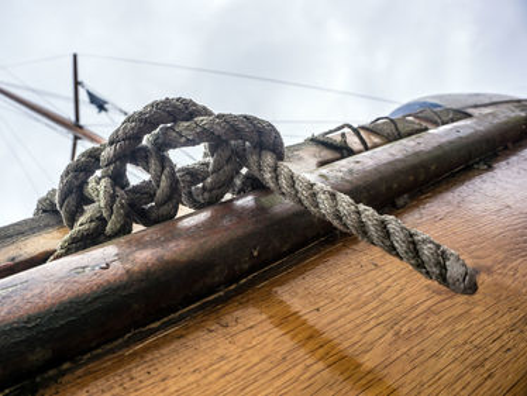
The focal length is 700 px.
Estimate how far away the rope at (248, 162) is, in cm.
49.9
